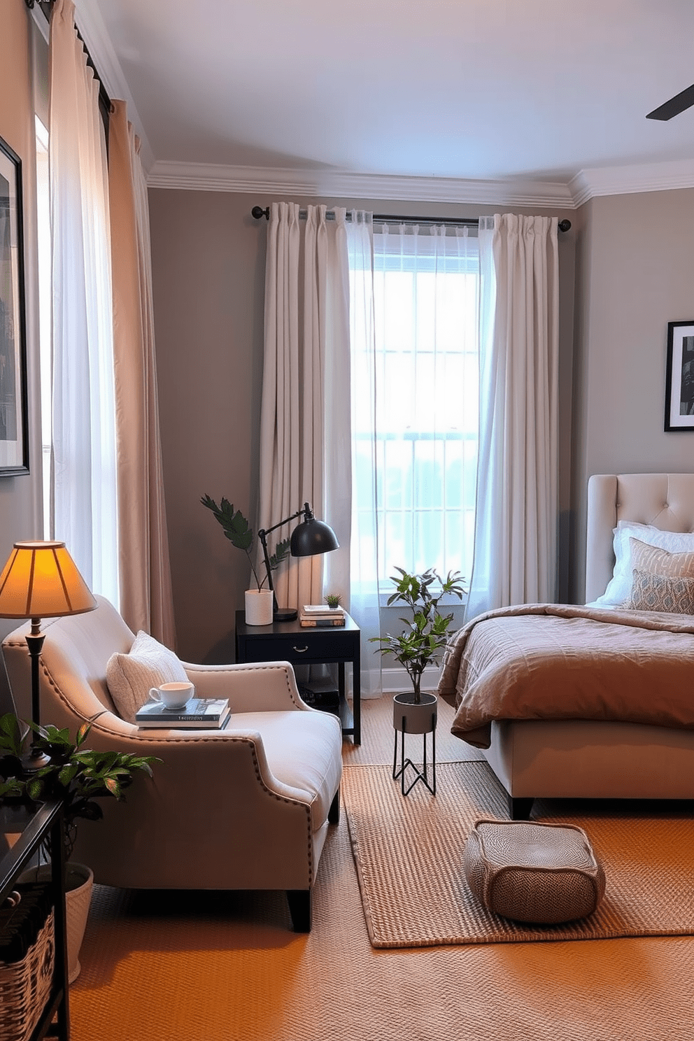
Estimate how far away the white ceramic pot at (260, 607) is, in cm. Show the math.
Edge pixels: (257, 589), (257, 625)
Actual span ≈ 16.3 cm
Apparent span = 625 - 589 = 36 px
Focal length ≈ 840 px
Distance from the camera = focal length × actual span / apparent span = 840 × 16.3 / 36 = 380.3 cm
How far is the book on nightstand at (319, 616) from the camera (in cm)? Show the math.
Edge pixels: (299, 616), (344, 614)
Actual span ≈ 20.6 cm
Apparent span = √((344 - 299)² + (616 - 614)²) = 45 px
Distance from the camera = focal length × actual span / apparent span = 840 × 20.6 / 45 = 384.5 cm
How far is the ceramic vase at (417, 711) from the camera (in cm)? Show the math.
Edge pixels: (393, 713), (436, 713)
Actual span ≈ 16.0 cm
Apparent span = 436 - 393 = 43 px
Distance from the camera = focal length × actual span / apparent span = 840 × 16.0 / 43 = 312.6 cm
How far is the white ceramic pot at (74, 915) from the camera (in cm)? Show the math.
Edge pixels: (23, 871), (75, 979)
Actual span ≈ 29.0 cm
Apparent span = √((75 - 23)² + (979 - 871)²) = 120 px
Distance from the camera = focal length × actual span / apparent span = 840 × 29.0 / 120 = 203.0 cm
